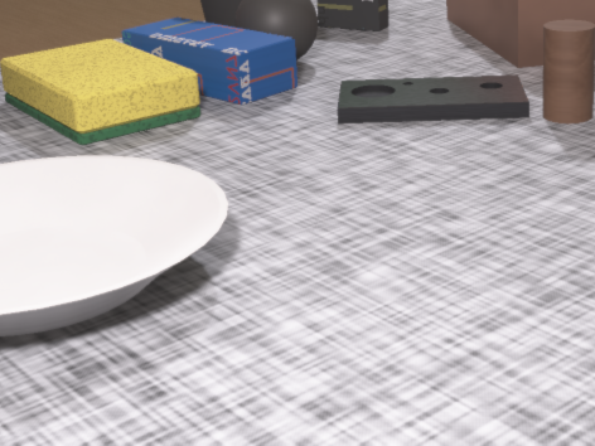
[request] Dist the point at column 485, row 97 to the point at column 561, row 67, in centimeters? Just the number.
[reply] 4.8
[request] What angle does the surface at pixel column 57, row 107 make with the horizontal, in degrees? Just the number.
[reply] 90
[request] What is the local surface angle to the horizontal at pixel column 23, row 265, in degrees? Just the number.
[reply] 0
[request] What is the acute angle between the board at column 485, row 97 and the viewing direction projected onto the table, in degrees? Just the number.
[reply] 84
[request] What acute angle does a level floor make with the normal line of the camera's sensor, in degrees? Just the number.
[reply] 23
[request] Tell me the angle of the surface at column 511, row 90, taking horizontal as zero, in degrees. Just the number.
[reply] 0
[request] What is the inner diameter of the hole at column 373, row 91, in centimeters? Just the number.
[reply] 2.5
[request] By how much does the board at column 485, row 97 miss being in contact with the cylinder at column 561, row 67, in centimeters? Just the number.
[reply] 0.7
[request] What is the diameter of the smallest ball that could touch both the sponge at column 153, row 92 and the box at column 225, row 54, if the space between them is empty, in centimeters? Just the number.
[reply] 0.5
